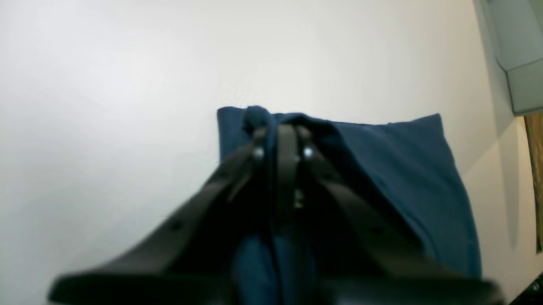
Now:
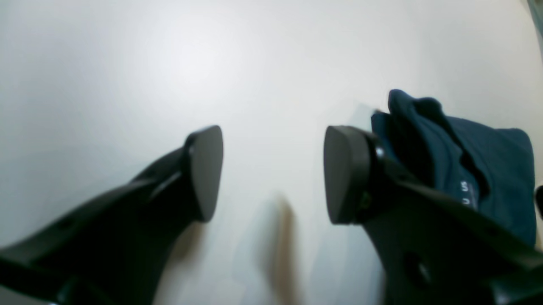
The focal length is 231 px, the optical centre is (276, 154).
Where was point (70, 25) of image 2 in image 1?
out of view
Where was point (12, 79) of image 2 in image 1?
out of view
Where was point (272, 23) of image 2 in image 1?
[64, 44]
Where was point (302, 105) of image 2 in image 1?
[136, 161]
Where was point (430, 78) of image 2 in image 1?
[333, 78]
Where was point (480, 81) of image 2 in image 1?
[394, 69]
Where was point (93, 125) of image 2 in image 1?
out of view
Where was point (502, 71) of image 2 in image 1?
[418, 52]
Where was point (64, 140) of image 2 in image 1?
out of view
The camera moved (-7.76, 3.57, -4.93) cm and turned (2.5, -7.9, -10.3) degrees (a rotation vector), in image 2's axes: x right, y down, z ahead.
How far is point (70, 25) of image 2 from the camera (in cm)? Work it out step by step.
Same point in image 1: out of view, so can't triangulate
Estimated depth ≈ 13.1 cm
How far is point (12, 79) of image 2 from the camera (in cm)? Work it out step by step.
Same point in image 1: out of view, so can't triangulate
Estimated depth ≈ 11.8 cm
